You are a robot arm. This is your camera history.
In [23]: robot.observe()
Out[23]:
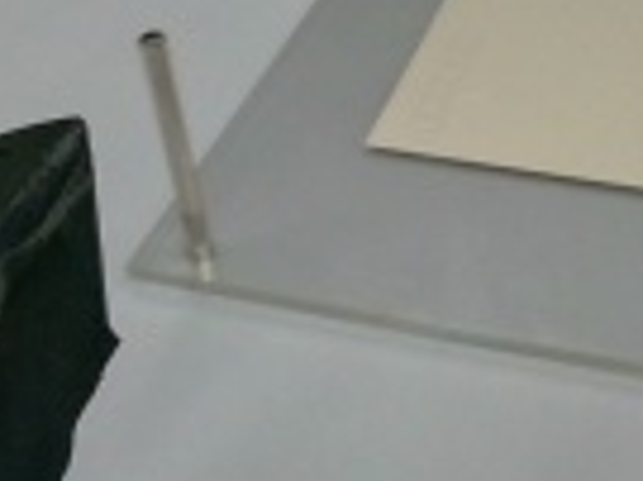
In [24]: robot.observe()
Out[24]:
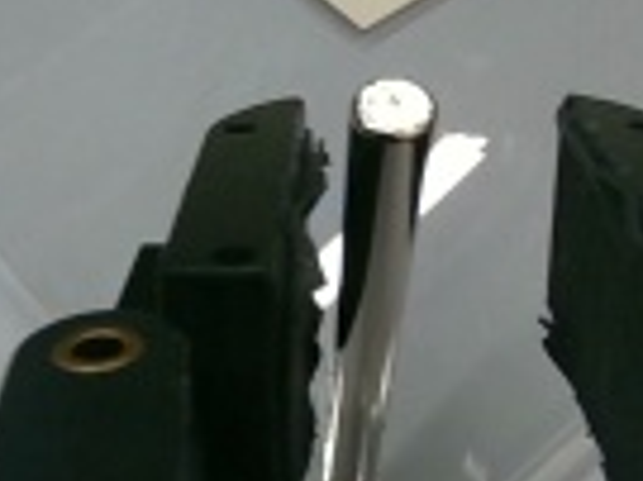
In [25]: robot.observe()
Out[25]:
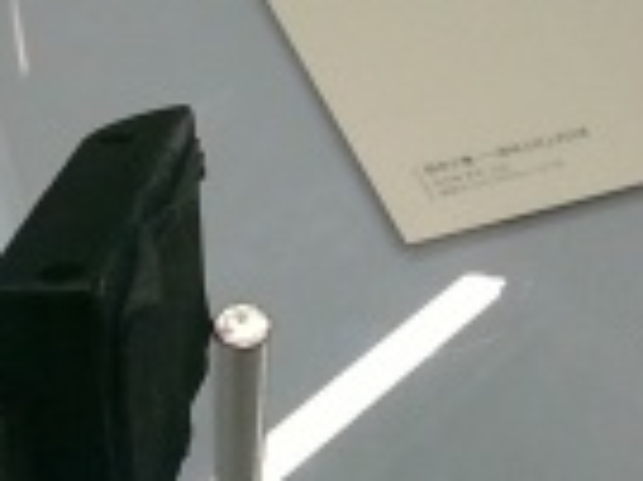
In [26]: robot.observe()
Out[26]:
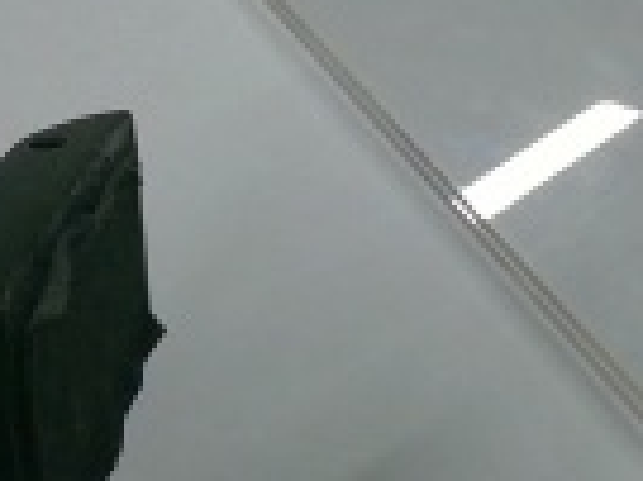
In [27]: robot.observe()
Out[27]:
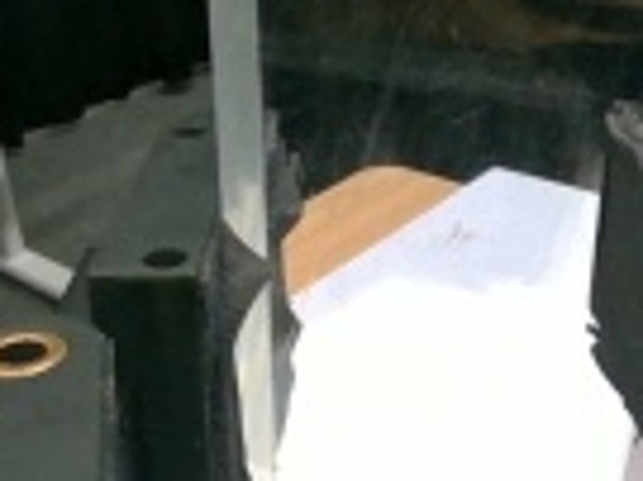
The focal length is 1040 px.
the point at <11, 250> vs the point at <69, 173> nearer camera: The point at <11, 250>.
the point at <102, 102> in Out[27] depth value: 104.8 in.
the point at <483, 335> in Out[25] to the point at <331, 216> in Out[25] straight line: 1.6 in.
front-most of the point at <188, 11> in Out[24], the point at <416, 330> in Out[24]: The point at <416, 330> in Out[24].
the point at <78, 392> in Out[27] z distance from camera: 3.0 in.
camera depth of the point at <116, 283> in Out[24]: 5.9 in.
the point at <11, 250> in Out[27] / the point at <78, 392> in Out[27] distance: 81.6 in.
